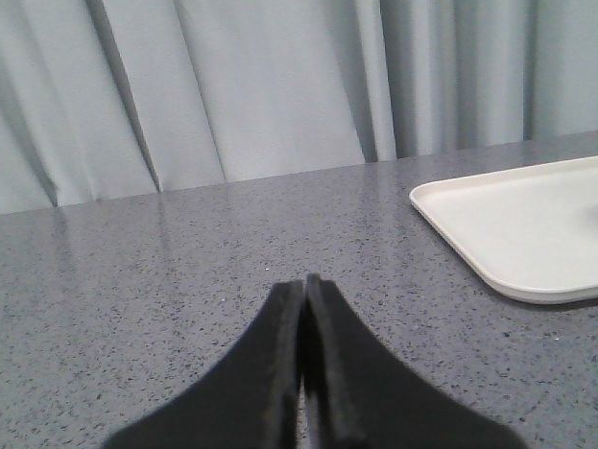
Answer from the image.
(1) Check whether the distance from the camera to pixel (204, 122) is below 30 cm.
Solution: no
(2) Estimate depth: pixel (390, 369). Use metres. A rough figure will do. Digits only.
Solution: 0.08
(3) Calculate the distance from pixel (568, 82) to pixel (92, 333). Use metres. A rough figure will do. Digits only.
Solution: 0.62
